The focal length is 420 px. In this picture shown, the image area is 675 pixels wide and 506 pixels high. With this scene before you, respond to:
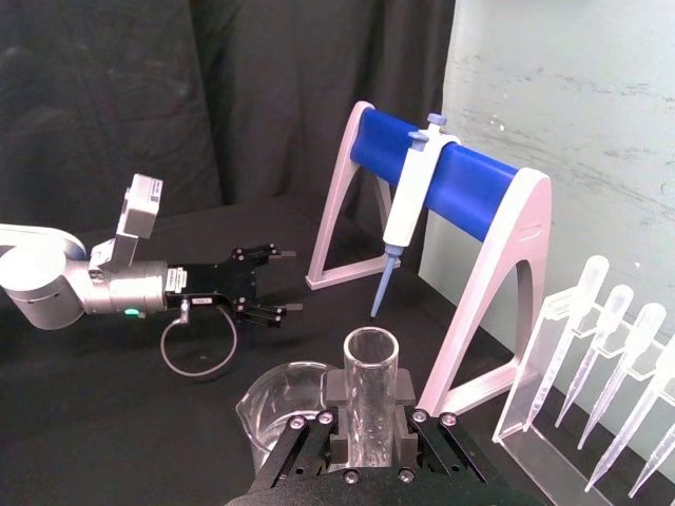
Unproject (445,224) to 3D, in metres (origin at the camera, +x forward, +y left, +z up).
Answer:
(1.016, -0.266, 0.073)

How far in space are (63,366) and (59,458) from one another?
0.129 meters

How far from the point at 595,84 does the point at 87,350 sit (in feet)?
2.689

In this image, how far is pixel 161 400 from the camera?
0.462 meters

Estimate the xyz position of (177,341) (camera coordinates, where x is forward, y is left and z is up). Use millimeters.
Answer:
(537, 206, -113)

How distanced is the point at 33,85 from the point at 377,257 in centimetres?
60.6

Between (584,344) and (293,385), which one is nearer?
(293,385)

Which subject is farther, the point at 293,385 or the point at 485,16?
the point at 485,16

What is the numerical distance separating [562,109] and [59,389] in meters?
0.828

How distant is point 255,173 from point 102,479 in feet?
2.066

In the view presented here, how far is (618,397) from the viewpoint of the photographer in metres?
0.707

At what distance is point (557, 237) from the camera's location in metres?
0.751

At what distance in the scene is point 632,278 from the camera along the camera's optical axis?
655 mm

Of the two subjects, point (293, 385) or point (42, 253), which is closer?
point (293, 385)

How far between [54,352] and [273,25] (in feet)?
2.068

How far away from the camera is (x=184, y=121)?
75.3cm

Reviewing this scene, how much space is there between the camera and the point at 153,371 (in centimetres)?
49.6

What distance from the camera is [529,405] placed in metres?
0.399

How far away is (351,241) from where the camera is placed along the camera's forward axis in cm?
76.6

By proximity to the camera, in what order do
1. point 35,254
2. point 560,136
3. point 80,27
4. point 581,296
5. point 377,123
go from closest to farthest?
point 581,296 → point 35,254 → point 377,123 → point 80,27 → point 560,136

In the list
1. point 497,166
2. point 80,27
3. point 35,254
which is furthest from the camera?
point 80,27

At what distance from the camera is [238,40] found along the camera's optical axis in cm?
74.1

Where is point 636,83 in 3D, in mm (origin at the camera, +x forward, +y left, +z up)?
(588, -428, 244)
